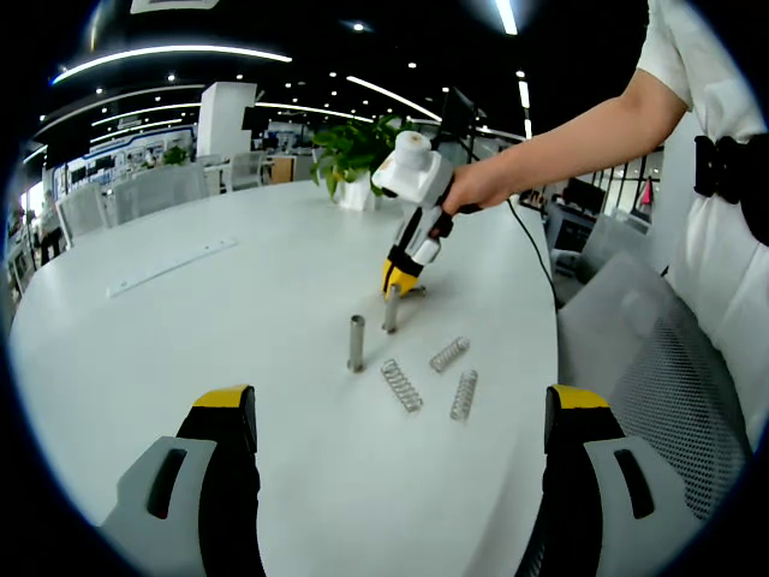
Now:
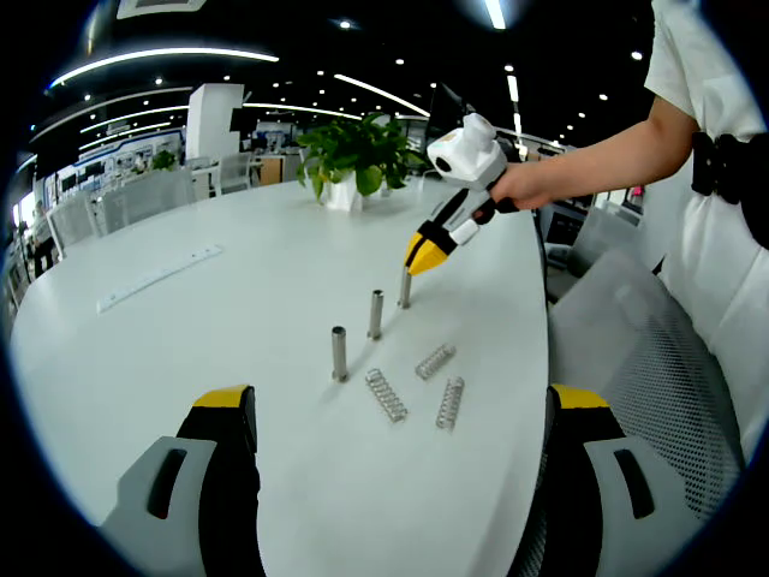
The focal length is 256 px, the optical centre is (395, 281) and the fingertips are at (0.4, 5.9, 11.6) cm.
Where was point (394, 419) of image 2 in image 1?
[409, 409]
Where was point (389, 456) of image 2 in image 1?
[403, 445]
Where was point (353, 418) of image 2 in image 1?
[366, 410]
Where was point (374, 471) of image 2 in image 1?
[387, 461]
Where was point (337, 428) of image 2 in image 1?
[350, 418]
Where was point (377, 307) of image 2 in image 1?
[393, 301]
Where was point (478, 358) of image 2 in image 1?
[492, 353]
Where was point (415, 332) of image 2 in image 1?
[429, 326]
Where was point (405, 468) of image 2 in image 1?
[418, 458]
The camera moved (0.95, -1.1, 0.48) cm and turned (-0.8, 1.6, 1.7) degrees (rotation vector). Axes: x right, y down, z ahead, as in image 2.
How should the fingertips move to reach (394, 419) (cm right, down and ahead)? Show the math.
Same point in image 1: (409, 409)
Lens distortion: too large to triangulate
Depth by eye: about 19.0 cm
Right of the camera: about -0.1 cm
Down from the camera: about 11.5 cm
Offset = (right, down, depth) - fingertips = (-0.1, 11.5, 19.0) - (0.4, 5.9, 11.6) = (-0.5, 5.6, 7.4) cm
If I closed now, would that point be between the fingertips? no
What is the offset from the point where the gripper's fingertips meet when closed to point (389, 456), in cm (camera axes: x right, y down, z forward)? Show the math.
Same point in image 1: (403, 445)
Lens distortion: too large to triangulate
Depth by eye: about 15.9 cm
Right of the camera: about -0.4 cm
Down from the camera: about 13.2 cm
Offset = (right, down, depth) - fingertips = (-0.4, 13.2, 15.9) - (0.4, 5.9, 11.6) = (-0.8, 7.3, 4.3) cm
If I closed now, would that point be between the fingertips? no
